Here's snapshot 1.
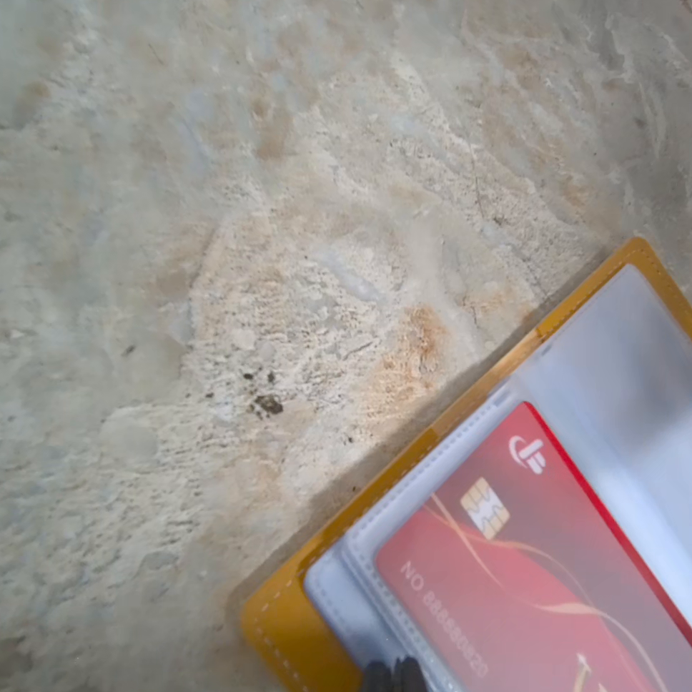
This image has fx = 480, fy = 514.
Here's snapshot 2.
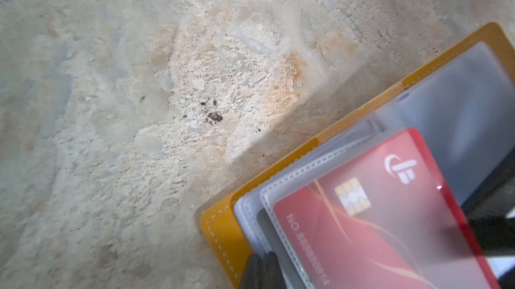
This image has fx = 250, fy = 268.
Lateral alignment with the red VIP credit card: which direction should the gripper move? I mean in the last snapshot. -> right
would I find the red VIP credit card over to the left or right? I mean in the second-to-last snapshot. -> right
